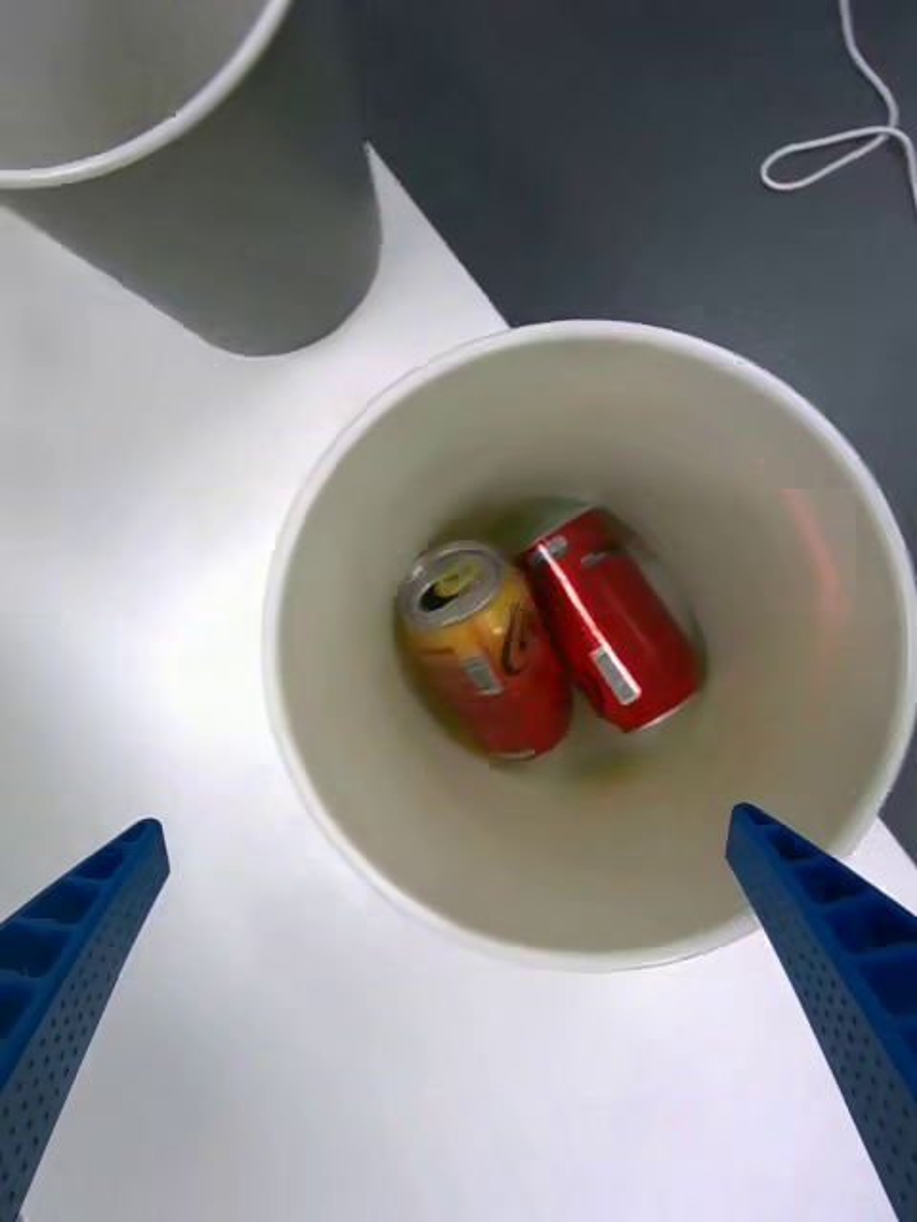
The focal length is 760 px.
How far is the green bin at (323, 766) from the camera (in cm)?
24.7
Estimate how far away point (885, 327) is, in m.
1.093
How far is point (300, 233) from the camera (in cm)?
38.2
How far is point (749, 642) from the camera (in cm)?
35.8
